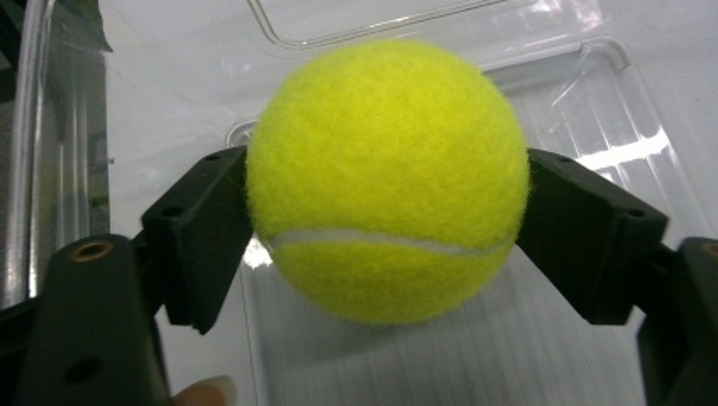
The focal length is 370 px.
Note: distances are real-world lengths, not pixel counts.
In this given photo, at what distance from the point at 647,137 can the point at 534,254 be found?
6.6 cm

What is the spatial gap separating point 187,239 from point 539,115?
0.119 metres

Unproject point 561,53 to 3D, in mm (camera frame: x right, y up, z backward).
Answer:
(75, 55, -133)

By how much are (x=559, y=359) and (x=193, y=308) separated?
103 mm

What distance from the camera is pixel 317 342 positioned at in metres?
0.119

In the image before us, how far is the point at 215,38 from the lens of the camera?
0.518ft

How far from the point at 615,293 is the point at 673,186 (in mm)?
66

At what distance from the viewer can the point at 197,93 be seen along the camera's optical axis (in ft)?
0.500

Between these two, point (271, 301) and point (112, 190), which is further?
point (112, 190)

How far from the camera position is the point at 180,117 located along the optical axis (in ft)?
0.495

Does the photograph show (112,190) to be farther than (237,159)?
Yes

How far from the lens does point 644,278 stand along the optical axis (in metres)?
0.073

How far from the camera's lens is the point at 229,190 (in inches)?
3.48

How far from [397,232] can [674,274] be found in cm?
5.0

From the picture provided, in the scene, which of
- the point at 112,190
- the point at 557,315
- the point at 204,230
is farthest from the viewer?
the point at 112,190

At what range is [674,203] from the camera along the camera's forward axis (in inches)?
4.56

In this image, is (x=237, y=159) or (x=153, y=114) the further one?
(x=153, y=114)

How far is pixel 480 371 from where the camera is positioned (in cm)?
11.1

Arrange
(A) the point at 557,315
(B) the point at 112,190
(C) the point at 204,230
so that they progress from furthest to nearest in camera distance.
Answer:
(B) the point at 112,190 > (A) the point at 557,315 > (C) the point at 204,230

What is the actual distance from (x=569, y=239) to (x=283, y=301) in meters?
0.087

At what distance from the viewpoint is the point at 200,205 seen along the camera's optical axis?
0.075 meters

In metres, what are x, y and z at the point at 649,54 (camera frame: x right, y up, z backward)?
(0.103, 0.052, -0.128)

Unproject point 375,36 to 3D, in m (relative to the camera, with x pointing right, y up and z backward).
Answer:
(0.007, 0.066, -0.145)
